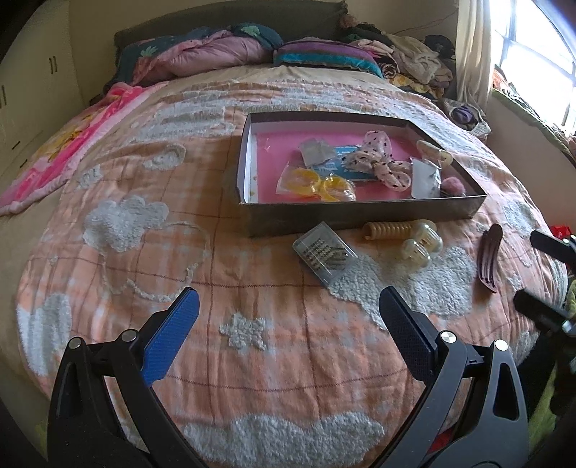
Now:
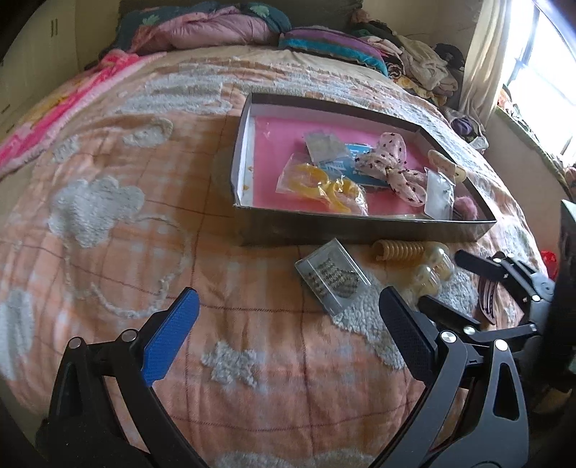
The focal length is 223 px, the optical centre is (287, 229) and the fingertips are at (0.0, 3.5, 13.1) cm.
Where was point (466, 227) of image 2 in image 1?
[453, 203]
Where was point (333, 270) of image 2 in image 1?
[323, 247]
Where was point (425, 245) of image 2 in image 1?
[412, 224]
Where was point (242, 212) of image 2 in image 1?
[245, 210]
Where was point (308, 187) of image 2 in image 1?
[302, 186]
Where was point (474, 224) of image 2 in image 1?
[460, 199]
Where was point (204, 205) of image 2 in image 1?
[218, 210]
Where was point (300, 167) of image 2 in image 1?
[294, 172]
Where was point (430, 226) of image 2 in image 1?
[413, 205]
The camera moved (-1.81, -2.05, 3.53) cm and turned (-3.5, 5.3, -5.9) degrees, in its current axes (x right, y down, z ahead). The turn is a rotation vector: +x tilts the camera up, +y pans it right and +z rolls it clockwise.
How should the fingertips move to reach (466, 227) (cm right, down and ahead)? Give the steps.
In image 1: (453, 203)
Lens distortion: too large to triangulate
Estimated depth ≈ 17.5 cm
Right of the camera ≈ 18.6 cm
Down from the camera ≈ -0.2 cm
From the fingertips = (right, down, depth) - fingertips = (18.6, -0.2, 17.5) - (0.0, 3.5, 13.1) = (18.6, -3.7, 4.4) cm
Would the fingertips close on that exact spot? no
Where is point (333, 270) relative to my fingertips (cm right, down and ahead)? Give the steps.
In image 1: (323, 247)
Lens distortion: small
With the camera's turn undone = (323, 247) rotated by (3.5, -5.3, 5.9) degrees = (301, 236)
Shift in y = 236 - 270 = -34 px
Pixels from centre = 236 - 229 = 7 px
Depth = (focal length × move down - pixels from centre × move ahead) / shift = (223 × (-2.05) - 7 × 3.53) / (-34) = (-457.15 - 24.71) / (-34) = -481.86 / (-34) = 14.2 cm
Right of the camera = (x - centre x) × depth / focal length = (333 - 287) × 14.2 / 223 = 2.9 cm
Down from the camera = (y - centre y) × depth / focal length = (270 - 229) × 14.2 / 223 = 2.6 cm
From the fingertips = (right, down, depth) - fingertips = (2.9, 2.6, 14.2) - (0.0, 3.5, 13.1) = (2.9, -0.9, 1.1) cm
Would the fingertips close on that exact spot? maybe
